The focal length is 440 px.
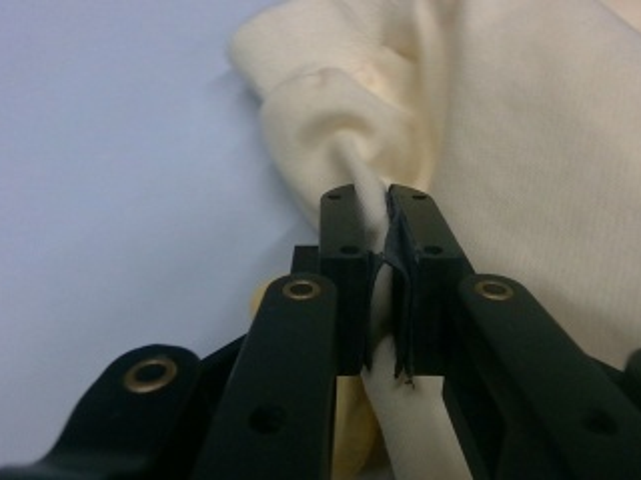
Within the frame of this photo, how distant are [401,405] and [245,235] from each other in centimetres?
6.0

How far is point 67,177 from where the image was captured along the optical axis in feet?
0.419

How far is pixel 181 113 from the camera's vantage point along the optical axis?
0.136m

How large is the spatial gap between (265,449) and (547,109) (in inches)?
4.60

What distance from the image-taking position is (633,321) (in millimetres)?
94

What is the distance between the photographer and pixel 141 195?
124 mm

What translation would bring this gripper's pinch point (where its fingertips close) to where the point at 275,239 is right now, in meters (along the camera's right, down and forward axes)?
(-0.027, -0.002, 0.006)

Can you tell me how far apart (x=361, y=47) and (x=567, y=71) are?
61 mm

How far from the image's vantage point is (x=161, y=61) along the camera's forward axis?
14.6 cm

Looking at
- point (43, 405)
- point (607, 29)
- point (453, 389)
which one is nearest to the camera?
point (453, 389)

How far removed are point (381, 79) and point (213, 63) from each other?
0.185ft

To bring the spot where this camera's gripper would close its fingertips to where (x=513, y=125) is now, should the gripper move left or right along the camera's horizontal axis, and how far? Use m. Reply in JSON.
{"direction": "right", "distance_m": 0.038}

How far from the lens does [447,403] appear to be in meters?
0.077

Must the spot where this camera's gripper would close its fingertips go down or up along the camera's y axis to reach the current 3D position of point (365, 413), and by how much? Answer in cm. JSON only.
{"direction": "down", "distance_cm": 3.3}

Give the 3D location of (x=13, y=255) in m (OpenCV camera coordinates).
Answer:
(-0.081, 0.004, 0.118)

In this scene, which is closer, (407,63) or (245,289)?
(245,289)

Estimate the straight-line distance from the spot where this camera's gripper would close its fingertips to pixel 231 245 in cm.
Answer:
4.0

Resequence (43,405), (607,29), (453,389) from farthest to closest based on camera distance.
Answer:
(607,29)
(43,405)
(453,389)

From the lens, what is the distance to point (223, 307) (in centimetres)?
11.0

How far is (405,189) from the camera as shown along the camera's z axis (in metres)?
0.103

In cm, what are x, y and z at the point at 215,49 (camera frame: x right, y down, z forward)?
(-3.5, -6.4, 14.7)

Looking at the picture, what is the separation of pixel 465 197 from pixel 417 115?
31mm

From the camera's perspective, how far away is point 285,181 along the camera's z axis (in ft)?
0.384

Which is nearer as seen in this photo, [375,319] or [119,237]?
[375,319]

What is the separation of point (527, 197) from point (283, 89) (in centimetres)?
7.0

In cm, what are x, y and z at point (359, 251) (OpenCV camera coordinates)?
(0.7, 0.2, 8.0)

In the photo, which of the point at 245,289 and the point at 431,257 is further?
the point at 245,289
